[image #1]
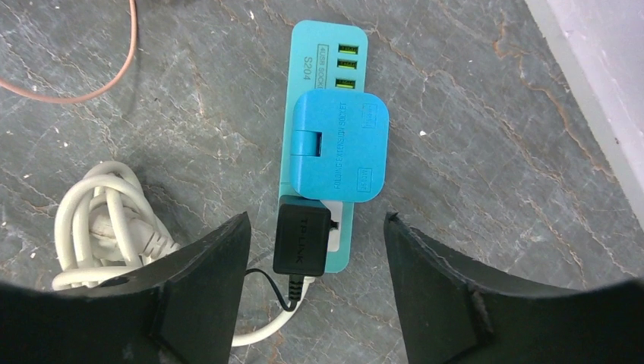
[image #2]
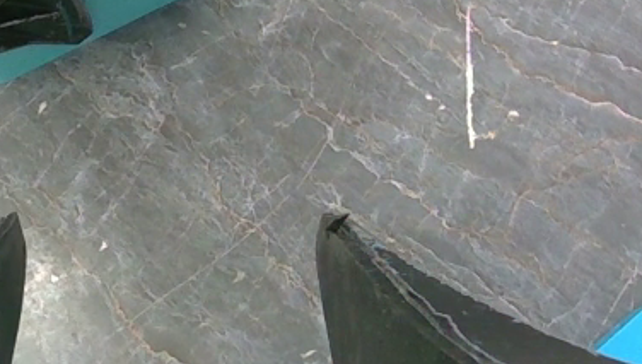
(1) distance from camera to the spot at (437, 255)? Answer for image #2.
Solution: 0.304m
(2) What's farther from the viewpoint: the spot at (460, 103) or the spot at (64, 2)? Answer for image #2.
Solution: The spot at (460, 103)
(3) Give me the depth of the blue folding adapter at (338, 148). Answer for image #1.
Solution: 0.191m
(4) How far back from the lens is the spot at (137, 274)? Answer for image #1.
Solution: 0.082m
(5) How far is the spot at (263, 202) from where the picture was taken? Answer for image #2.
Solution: 0.308m
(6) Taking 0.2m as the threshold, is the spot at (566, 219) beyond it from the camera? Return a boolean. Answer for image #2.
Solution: True
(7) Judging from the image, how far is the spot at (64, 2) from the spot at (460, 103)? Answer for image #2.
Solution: 0.169m
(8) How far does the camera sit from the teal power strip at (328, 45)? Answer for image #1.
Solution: 0.204m
